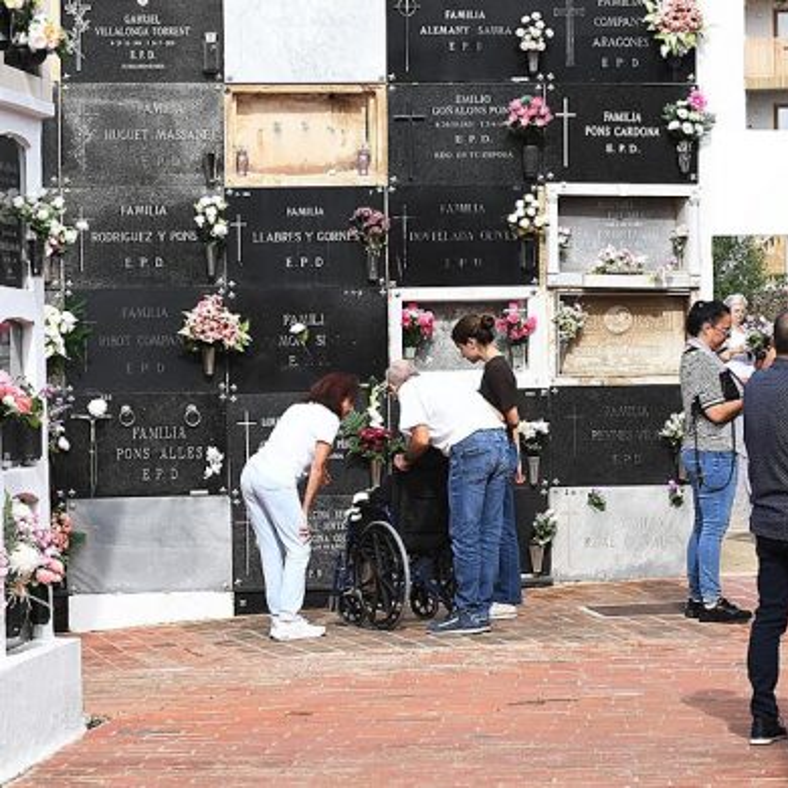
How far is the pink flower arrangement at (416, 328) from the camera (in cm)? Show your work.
Opposite edges: (416, 303), (416, 348)
True span: about 27.6 cm
Span in pixels = 348 - 303 = 45 px
Focal length: about 2300 px
Distance from the camera = focal length * true span / span in pixels = 2300 * 27.6 / 45 = 1410.7 cm
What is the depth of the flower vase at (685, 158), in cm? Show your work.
Opposite edges: (686, 139), (686, 176)
True span: about 22.6 cm
Span in pixels = 176 - 139 = 37 px
Distance from the camera = focal length * true span / span in pixels = 2300 * 22.6 / 37 = 1404.9 cm
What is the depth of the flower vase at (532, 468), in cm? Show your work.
Opposite edges: (533, 455), (533, 486)
True span: about 18.9 cm
Span in pixels = 486 - 455 = 31 px
Distance from the camera = focal length * true span / span in pixels = 2300 * 18.9 / 31 = 1402.3 cm
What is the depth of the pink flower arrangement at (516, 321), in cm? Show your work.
Opposite edges: (515, 302), (515, 345)
True span: about 26.5 cm
Span in pixels = 345 - 302 = 43 px
Distance from the camera = focal length * true span / span in pixels = 2300 * 26.5 / 43 = 1417.4 cm
